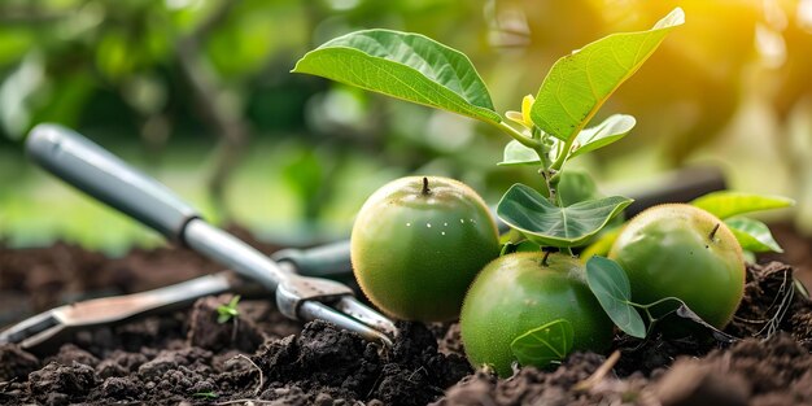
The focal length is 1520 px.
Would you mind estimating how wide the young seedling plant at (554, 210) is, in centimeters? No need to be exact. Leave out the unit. 20
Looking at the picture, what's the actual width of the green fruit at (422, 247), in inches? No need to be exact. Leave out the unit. 3
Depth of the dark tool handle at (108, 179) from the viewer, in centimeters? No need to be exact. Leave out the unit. 97
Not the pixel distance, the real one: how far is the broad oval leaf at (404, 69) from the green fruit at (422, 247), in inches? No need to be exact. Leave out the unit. 3
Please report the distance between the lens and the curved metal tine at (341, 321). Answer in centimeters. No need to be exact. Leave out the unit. 76
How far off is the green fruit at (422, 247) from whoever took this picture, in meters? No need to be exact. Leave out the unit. 0.71
